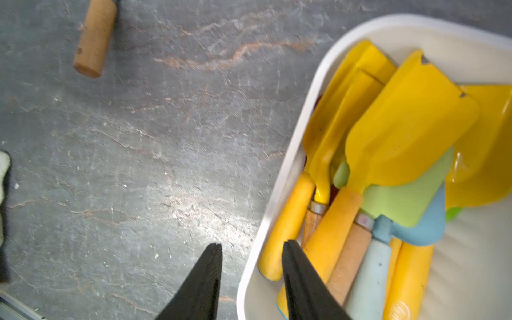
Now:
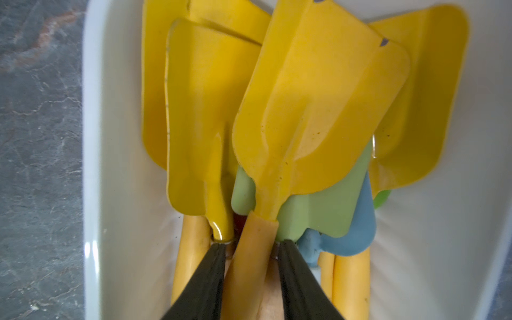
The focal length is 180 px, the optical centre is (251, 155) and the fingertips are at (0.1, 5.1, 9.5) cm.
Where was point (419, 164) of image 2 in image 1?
[490, 192]
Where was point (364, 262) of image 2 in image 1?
[426, 254]
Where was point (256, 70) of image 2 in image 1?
[377, 99]
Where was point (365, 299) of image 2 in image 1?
[422, 285]
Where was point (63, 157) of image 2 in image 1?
[224, 125]
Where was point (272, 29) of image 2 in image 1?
[394, 77]
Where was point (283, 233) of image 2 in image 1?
[365, 208]
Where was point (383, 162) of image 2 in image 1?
[460, 185]
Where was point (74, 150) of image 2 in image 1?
[231, 123]
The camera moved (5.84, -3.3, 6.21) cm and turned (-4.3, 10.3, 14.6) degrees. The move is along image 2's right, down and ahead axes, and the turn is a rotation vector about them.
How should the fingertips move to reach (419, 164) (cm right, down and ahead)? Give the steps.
Match in image 1: (490, 192)
Lens distortion: small
With the camera's turn undone = (490, 192) rotated by (4.3, -10.3, -14.6) degrees = (417, 126)
Parallax in y = 126 - 164 = -38 px
Pixels from centre = 126 - 155 = -29 px
Depth = (focal length · move down - pixels from centre · move ahead) / parallax = (180 · (-3.3) - (-29) · 6.21) / (-38) = (-594 - (-180.09)) / (-38) = -413.91 / (-38) = 10.9 cm
Right of the camera = (x - centre x) · depth / focal length = (419 - 251) · 10.9 / 180 = 10.2 cm
Down from the camera = (y - centre y) · depth / focal length = (164 - 155) · 10.9 / 180 = 0.5 cm
From the fingertips = (right, down, depth) - fingertips = (10.2, 0.5, 10.9) - (0.1, 5.1, 9.5) = (10.1, -4.6, 1.4) cm
Would the fingertips close on that exact spot? no
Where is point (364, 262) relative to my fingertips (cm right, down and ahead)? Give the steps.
Match in image 1: (426, 254)
Lens distortion: small
With the camera's turn undone = (426, 254) rotated by (4.3, -10.3, -14.6) degrees = (382, 190)
Parallax in y = 190 - 262 = -72 px
Pixels from centre = 190 - 155 = 35 px
Depth = (focal length · move down - pixels from centre · move ahead) / parallax = (180 · (-3.3) - 35 · 6.21) / (-72) = (-594 - 217.35) / (-72) = -811.35 / (-72) = 11.3 cm
Right of the camera ≈ 7.1 cm
Down from the camera ≈ 6.3 cm
From the fingertips = (right, down, depth) - fingertips = (7.1, 6.3, 11.3) - (0.1, 5.1, 9.5) = (7.0, 1.2, 1.8) cm
Would the fingertips close on that exact spot? no
